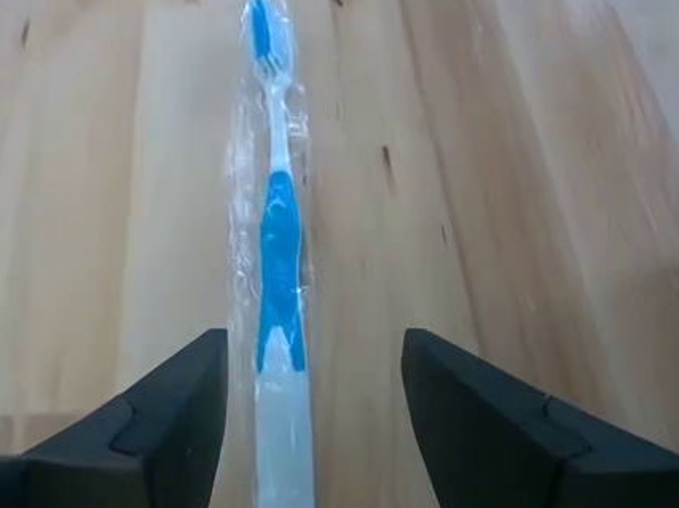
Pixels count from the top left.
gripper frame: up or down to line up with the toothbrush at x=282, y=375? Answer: down
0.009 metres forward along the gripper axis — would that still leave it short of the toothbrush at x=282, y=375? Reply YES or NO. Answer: YES
